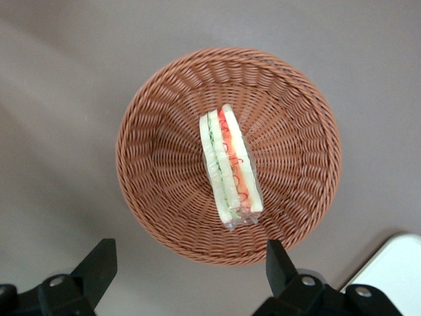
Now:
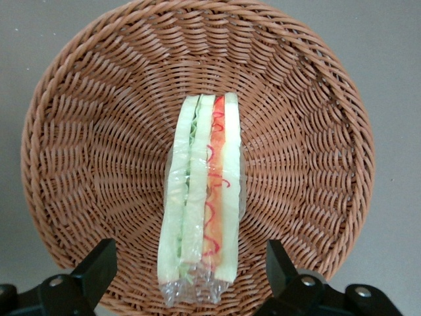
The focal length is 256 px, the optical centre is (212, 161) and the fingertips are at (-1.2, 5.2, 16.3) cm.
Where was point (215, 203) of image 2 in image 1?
[238, 173]
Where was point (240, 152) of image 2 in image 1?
[243, 139]
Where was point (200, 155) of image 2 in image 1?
[220, 150]
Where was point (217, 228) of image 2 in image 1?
[243, 186]
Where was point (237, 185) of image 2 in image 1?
[247, 159]
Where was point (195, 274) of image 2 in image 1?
[240, 212]
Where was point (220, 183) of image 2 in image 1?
[237, 161]
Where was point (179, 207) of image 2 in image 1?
[219, 182]
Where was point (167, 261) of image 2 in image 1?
[223, 211]
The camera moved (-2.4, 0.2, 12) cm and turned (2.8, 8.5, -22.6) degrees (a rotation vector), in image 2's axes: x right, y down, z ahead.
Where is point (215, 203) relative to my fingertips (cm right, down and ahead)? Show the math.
Match in image 1: (238, 173)
Lens distortion: small
Without the rotation = (238, 173) rotated by (-2.8, -8.5, 22.6) degrees = (192, 187)
Shift in x = 192 - 215 = -23 px
Pixels from centre = 192 - 212 = -20 px
Depth = (focal length * move right - pixels from centre * move ahead) / shift = (256 * (-2.4) - (-20) * 12) / (-23) = (-614.4 - (-240)) / (-23) = -374.4 / (-23) = 16.3 cm
Right of the camera = (x - centre x) * depth / focal length = (215 - 212) * 16.3 / 256 = 0.2 cm
Down from the camera = (y - centre y) * depth / focal length = (203 - 161) * 16.3 / 256 = 2.7 cm
Offset = (right, down, depth) - fingertips = (0.2, 2.7, 16.3) - (-1.2, 5.2, 16.3) = (1.4, -2.5, 0.0) cm
Between the fingers? no
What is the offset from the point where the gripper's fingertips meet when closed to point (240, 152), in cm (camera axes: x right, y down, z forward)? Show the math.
Match in image 1: (243, 139)
Lens distortion: small
Without the rotation = (243, 139) rotated by (-2.8, -8.5, 22.6) degrees = (209, 157)
Shift in x = 209 - 240 = -31 px
Pixels from centre = 209 - 212 = -3 px
Depth = (focal length * move right - pixels from centre * move ahead) / shift = (256 * (-2.4) - (-3) * 12) / (-31) = (-614.4 - (-36)) / (-31) = -578.4 / (-31) = 18.7 cm
Right of the camera = (x - centre x) * depth / focal length = (240 - 212) * 18.7 / 256 = 2.0 cm
Down from the camera = (y - centre y) * depth / focal length = (152 - 161) * 18.7 / 256 = -0.7 cm
Offset = (right, down, depth) - fingertips = (2.0, -0.7, 18.7) - (-1.2, 5.2, 16.3) = (3.2, -5.9, 2.4) cm
Between the fingers? no
